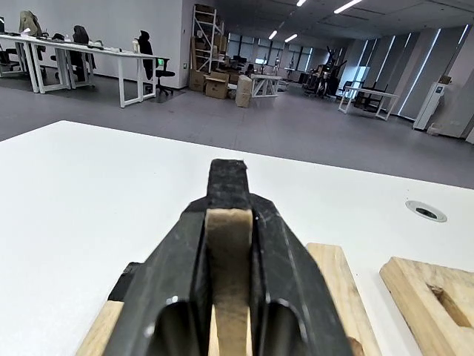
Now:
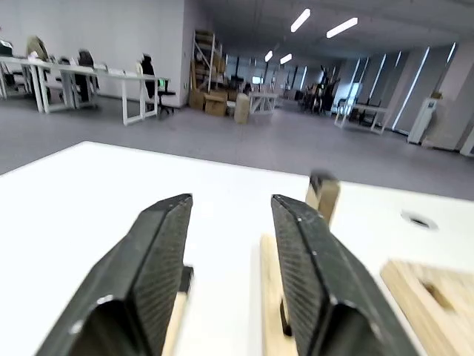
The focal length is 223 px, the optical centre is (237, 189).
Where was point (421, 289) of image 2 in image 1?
[429, 295]
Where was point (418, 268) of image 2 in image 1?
[426, 269]
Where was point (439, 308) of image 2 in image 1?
[450, 320]
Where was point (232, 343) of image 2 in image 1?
out of view
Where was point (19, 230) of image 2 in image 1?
out of view
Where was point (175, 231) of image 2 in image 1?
on the gripper
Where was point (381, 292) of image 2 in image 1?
on the gripper
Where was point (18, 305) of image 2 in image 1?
out of view
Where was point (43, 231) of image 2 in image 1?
out of view
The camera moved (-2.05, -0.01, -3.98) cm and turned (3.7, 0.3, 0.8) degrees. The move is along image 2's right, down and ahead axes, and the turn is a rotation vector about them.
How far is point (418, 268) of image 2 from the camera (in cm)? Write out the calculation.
Match in image 1: (426, 269)
Lens distortion: small
Without the rotation = (426, 269) rotated by (-3.7, -0.3, -0.8) degrees = (430, 283)
Shift in y = 283 - 268 = 15 px
Pixels from centre = 283 - 189 = 94 px
Depth = (focal length * move down - pixels from centre * move ahead) / shift = (223 * (-0.01) - 94 * (-3.98)) / 15 = (-2.23 - (-374.12)) / 15 = 371.89 / 15 = 24.8 cm
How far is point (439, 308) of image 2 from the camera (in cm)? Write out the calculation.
Match in image 1: (450, 320)
Lens distortion: small
Without the rotation = (450, 320) rotated by (-3.7, -0.3, -0.8) degrees = (458, 336)
Shift in y = 336 - 308 = 28 px
Pixels from centre = 336 - 189 = 147 px
Depth = (focal length * move down - pixels from centre * move ahead) / shift = (223 * (-0.01) - 147 * (-3.98)) / 28 = (-2.23 - (-585.06)) / 28 = 582.83 / 28 = 20.8 cm
